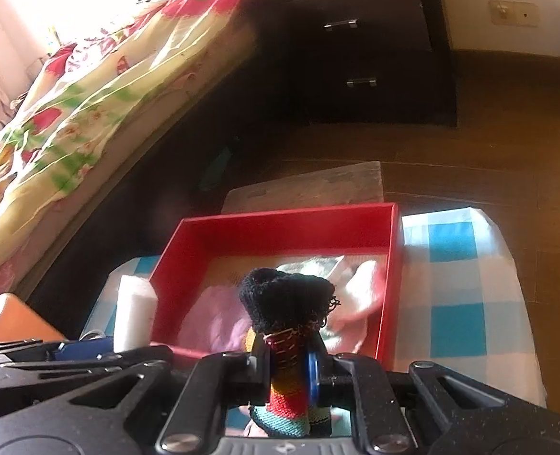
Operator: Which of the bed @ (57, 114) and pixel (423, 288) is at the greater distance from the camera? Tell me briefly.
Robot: It's the bed @ (57, 114).
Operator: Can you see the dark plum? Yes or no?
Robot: no
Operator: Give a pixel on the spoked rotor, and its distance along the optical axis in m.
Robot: I can't see the spoked rotor here.
